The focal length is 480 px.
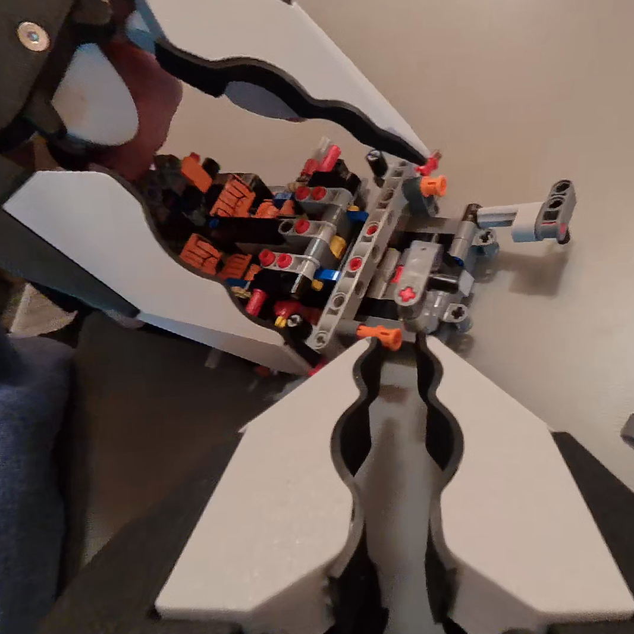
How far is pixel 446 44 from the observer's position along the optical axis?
263mm

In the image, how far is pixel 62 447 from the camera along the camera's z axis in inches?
10.14

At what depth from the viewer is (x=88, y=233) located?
15.1cm

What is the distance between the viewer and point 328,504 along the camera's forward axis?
0.07 m

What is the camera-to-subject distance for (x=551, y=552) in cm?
6.1

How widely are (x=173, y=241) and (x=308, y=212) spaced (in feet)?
0.21

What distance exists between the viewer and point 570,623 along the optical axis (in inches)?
2.06

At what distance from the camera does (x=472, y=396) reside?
99 millimetres

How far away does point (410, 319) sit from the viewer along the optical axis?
6.51 inches

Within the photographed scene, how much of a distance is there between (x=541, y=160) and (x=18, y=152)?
179mm

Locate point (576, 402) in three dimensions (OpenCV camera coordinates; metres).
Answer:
(0.084, 0.028, 0.140)

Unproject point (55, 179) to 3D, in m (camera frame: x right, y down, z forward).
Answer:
(-0.067, -0.034, 0.148)

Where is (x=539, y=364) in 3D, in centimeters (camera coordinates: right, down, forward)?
(7.7, 1.7, 15.3)

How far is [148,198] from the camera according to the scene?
8.84 inches
